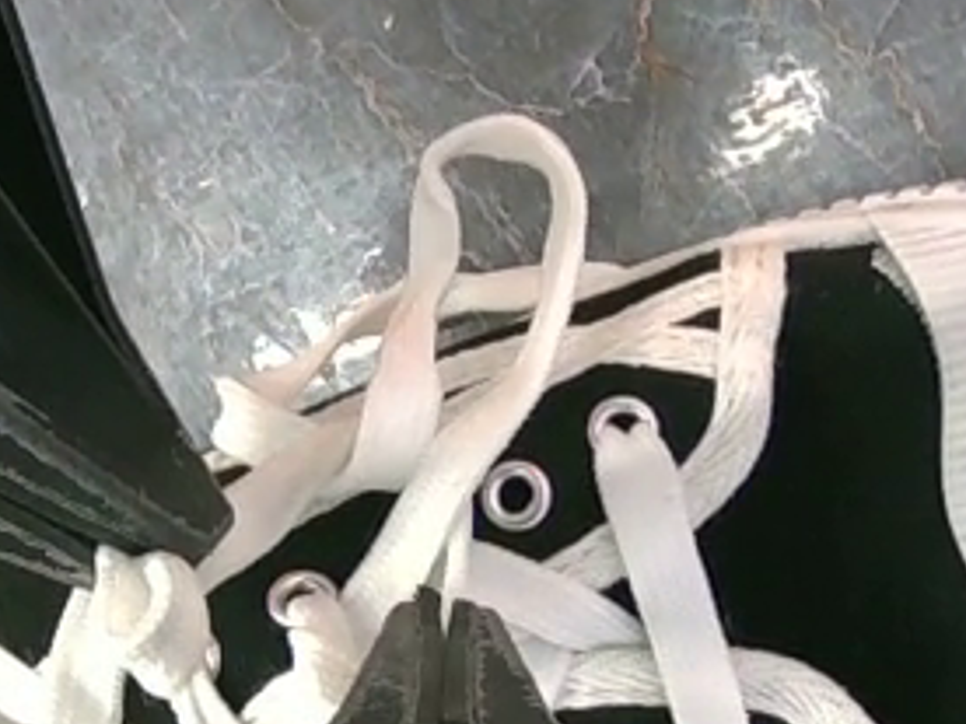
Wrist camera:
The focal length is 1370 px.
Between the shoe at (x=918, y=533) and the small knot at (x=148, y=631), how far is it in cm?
approx. 9.4 centimeters

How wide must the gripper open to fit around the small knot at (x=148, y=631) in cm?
approx. 1.2 centimeters

